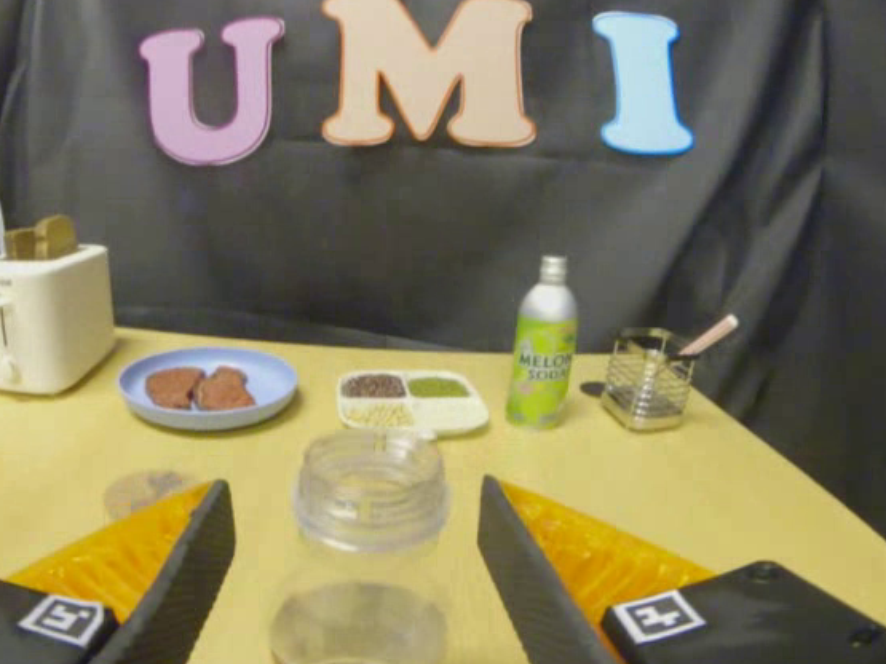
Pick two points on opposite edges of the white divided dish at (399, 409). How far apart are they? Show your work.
Actual size ~ 15.1 cm
Opposite edges: (337, 400), (484, 404)
Size in pixels = sqrt((484 - 337)**2 + (404 - 400)**2) = 147 px
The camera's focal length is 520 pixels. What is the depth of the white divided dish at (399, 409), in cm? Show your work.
Distance from the camera = focal length * actual size / size in pixels = 520 * 15.1 / 147 = 53.4 cm
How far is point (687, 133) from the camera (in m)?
0.721
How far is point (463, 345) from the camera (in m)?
0.863
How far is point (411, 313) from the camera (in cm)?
86.9
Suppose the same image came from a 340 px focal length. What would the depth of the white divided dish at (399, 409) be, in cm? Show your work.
Distance from the camera = focal length * actual size / size in pixels = 340 * 15.1 / 147 = 34.9 cm
